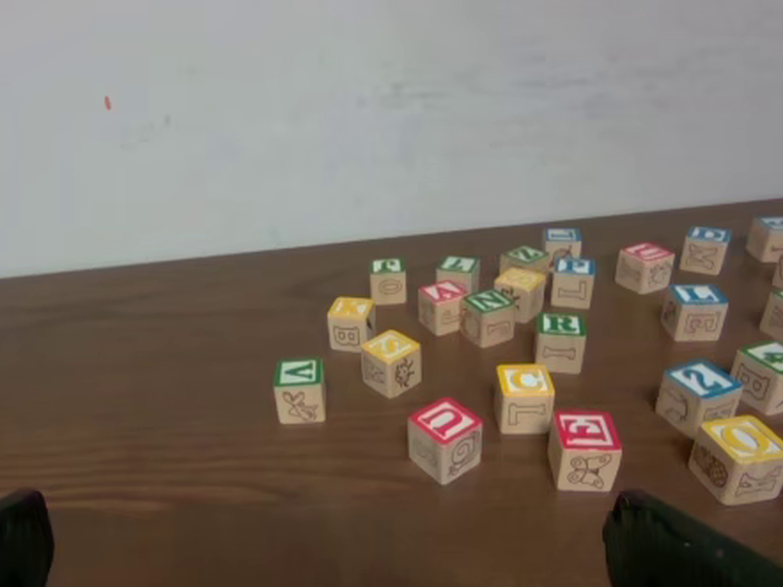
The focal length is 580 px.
Does the pale block at <585, 446> appear to the left or to the right of the yellow-faced cube at <741, 458> in the frame?
Options: left | right
Answer:
left
Would a 2 cm gap between the fingers be too small for the pale block at <585, 446>?
Options: No | Yes
Answer:
Yes
